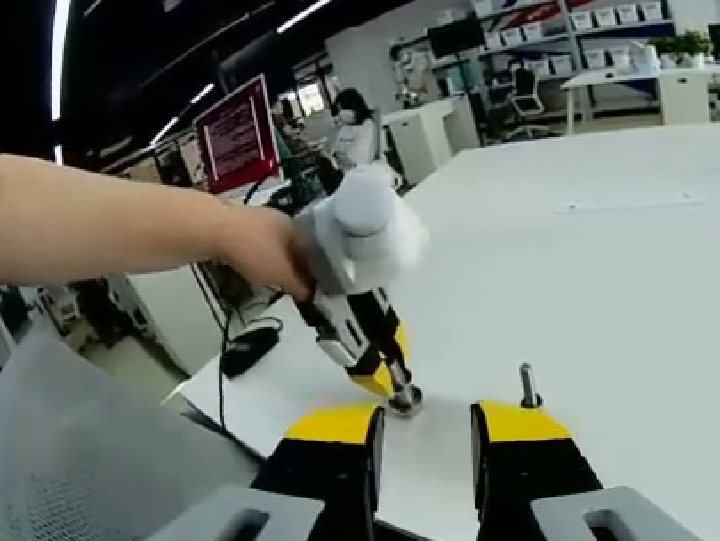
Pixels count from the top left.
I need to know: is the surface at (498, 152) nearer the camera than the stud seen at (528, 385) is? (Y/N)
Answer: N
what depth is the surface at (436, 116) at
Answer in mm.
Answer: It's about 3599 mm away.
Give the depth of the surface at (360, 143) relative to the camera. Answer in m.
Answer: I'd estimate 2.613 m.
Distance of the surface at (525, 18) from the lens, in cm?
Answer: About 396.1 cm from the camera.
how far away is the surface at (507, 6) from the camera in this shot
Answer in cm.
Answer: Depth: 400.7 cm.
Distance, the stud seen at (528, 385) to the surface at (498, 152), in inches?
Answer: About 39.3 in apart.
